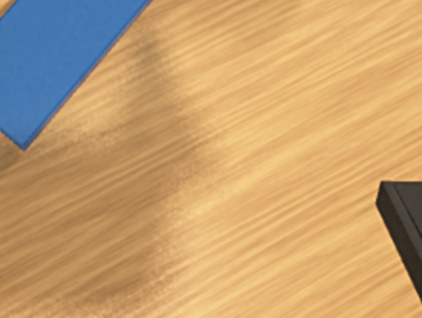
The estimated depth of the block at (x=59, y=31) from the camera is 295 mm.
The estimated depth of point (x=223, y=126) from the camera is 340 mm.
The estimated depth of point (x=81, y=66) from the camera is 297 mm.
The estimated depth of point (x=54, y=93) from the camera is 293 mm.
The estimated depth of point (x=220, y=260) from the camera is 337 mm.
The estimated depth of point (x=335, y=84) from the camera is 356 mm.
